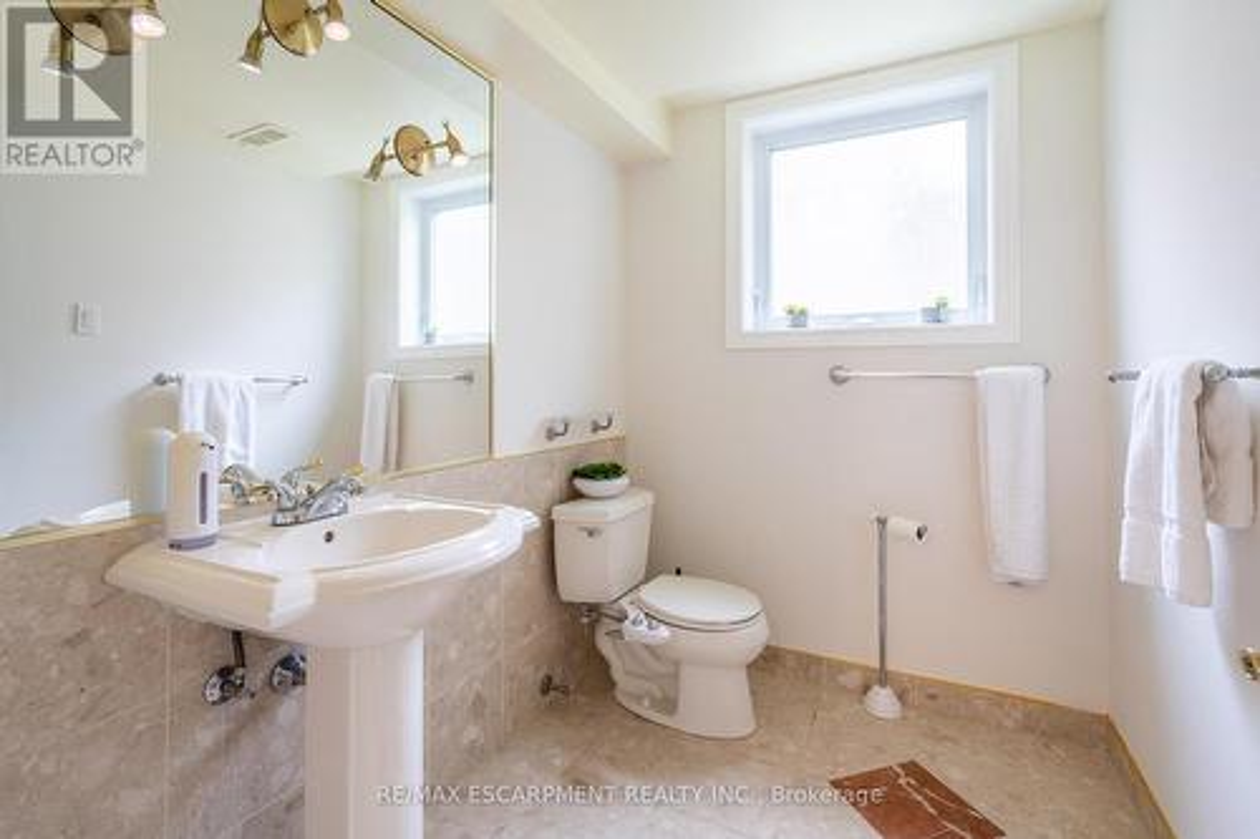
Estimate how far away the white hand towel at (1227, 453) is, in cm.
94.7
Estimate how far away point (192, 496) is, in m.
0.905
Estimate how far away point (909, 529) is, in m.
1.846
